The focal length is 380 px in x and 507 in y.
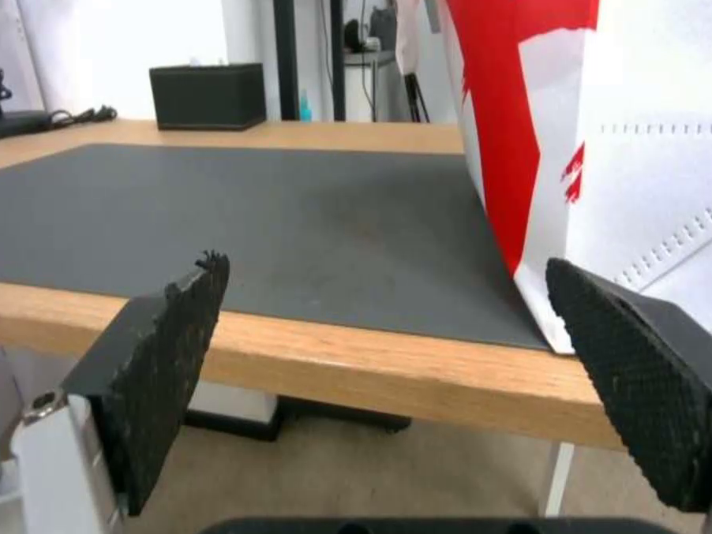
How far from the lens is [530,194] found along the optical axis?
247mm

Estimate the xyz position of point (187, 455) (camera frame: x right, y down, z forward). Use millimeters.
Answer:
(-535, 449, 1225)

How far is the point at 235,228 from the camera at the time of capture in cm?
40.5

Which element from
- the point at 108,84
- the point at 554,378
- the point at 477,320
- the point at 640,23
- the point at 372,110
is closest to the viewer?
the point at 640,23

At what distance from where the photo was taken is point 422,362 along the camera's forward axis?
24.9cm

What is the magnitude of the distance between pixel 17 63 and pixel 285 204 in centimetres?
98.3

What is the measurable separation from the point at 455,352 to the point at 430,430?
1074 millimetres

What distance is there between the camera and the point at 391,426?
1.25 metres

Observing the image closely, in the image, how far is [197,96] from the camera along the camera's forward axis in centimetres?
80.0

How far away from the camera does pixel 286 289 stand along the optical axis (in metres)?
0.31

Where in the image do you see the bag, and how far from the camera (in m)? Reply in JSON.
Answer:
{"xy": [650, 102], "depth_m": 0.205}

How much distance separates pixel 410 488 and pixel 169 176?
2.944 ft

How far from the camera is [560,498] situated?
954mm

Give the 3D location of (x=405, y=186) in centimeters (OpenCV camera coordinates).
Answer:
(6.3, -7.7, 48.9)

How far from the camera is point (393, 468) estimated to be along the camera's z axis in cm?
115.2

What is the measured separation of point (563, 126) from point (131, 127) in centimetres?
95.3

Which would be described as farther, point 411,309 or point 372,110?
point 372,110

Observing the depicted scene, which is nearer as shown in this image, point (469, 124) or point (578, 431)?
point (578, 431)
